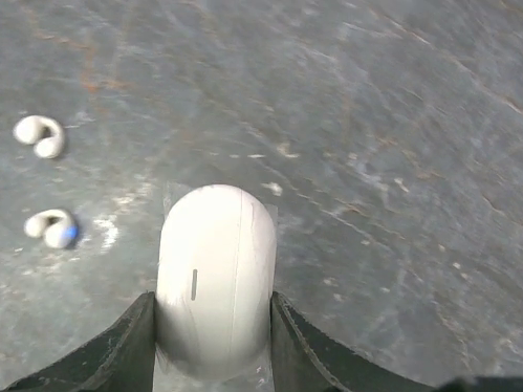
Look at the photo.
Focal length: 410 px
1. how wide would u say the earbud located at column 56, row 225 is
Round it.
About 0.03 metres, judging by the image.
